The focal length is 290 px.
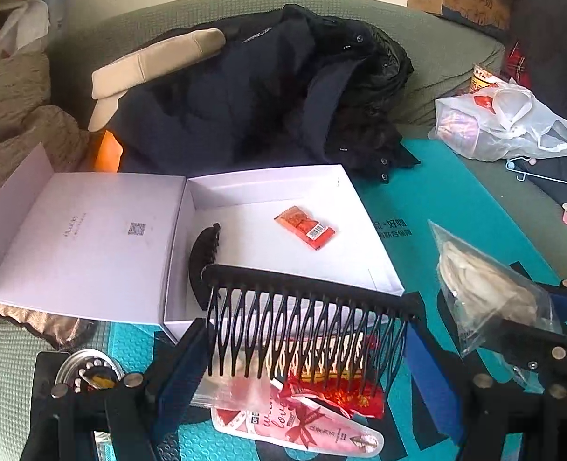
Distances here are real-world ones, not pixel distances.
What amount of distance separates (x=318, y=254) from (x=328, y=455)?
23.1 centimetres

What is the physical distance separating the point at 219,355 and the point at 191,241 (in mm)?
277

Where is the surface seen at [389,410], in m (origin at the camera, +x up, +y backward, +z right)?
(-0.168, -0.215, 0.095)

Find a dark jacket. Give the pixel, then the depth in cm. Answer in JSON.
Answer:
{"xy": [277, 94], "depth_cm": 36.0}

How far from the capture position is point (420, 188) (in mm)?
459

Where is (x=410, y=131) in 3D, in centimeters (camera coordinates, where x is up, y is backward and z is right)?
(26.7, -67.5, 32.9)

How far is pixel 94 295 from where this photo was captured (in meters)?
0.222

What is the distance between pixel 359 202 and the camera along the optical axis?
33.7cm

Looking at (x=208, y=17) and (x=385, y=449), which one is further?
(x=208, y=17)

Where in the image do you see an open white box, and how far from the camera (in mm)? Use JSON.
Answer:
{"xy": [370, 238], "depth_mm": 307}

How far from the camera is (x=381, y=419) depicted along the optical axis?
0.209 meters

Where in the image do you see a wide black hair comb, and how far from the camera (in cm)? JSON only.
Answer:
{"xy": [309, 313], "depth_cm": 10.7}

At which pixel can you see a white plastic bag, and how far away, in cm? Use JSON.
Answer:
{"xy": [506, 126], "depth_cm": 49.1}

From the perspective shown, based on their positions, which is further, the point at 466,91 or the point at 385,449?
the point at 466,91

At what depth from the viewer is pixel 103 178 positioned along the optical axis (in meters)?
0.339

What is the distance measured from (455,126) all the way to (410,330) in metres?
0.624

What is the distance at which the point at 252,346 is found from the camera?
0.111 m

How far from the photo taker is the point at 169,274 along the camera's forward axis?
26.5cm

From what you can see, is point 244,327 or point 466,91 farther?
point 466,91

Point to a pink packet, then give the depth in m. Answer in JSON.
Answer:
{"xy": [309, 429], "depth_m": 0.203}

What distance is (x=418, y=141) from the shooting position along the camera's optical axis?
0.569m

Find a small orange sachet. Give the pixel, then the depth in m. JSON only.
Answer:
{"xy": [305, 231], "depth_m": 0.370}

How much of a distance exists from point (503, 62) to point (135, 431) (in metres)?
1.021
